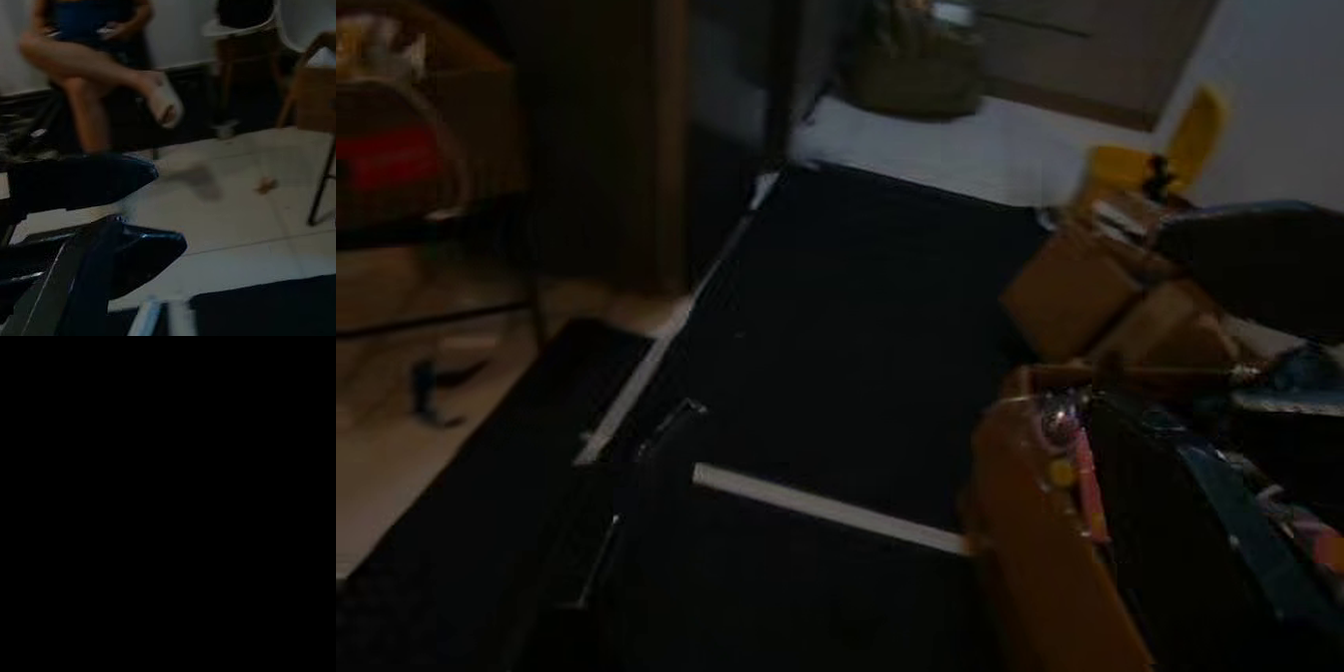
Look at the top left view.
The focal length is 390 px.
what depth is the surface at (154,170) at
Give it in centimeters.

It's roughly 18.7 cm from the lens.

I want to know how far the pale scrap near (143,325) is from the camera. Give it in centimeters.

Its depth is about 101.0 cm.

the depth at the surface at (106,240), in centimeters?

The surface at (106,240) sits about 9.6 cm away.

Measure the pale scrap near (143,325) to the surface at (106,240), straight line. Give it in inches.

My estimate is 39.1 in.

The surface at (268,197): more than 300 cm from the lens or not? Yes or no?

No.

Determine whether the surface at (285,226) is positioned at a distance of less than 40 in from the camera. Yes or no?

No.

